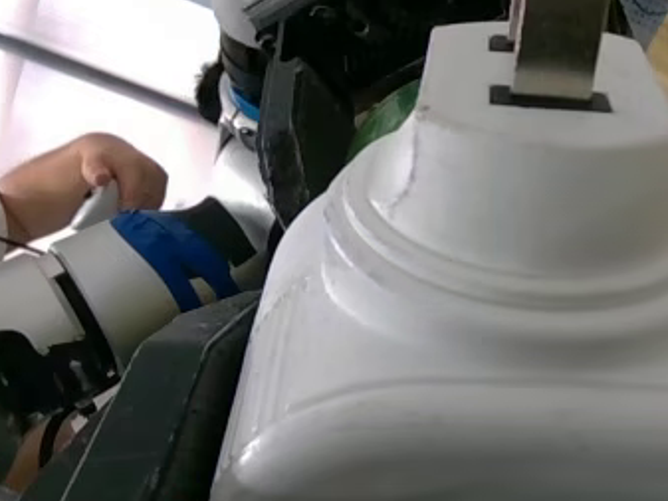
Of point <589, 359> and point <12, 406>, which sits deeper in the scene? Answer: Point <12, 406>.
Distance of point <583, 335> from the lens, in millimetres? Answer: Roughly 60 mm.
Point <12, 406> and point <583, 335>: distance, in millimetres? Answer: Roughly 299 mm.
Tell me the distance between the camera and point <492, 274>. (Unit: millimetres) Answer: Roughly 62 mm.
